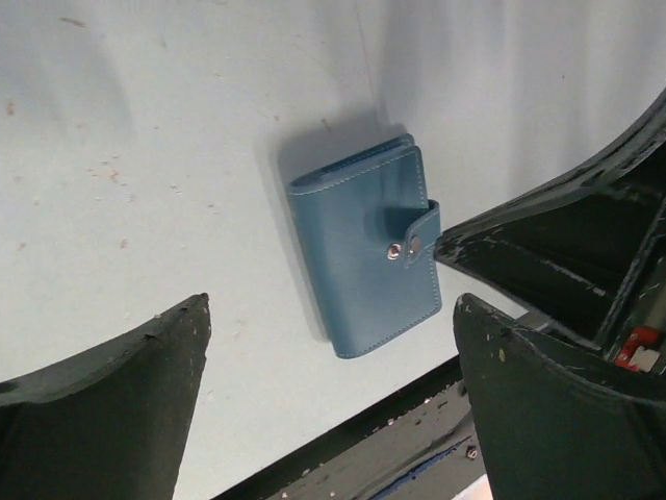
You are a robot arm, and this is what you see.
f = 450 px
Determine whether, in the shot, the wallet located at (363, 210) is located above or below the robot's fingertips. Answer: Above.
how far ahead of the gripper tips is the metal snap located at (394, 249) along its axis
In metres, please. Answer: 0.077 metres.
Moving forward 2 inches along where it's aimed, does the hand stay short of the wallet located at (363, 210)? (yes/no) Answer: Yes.
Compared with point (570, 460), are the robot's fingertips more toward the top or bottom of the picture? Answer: Top.
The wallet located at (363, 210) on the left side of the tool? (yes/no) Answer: No.
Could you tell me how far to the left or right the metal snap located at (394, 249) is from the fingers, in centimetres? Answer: Right 3.4 centimetres.
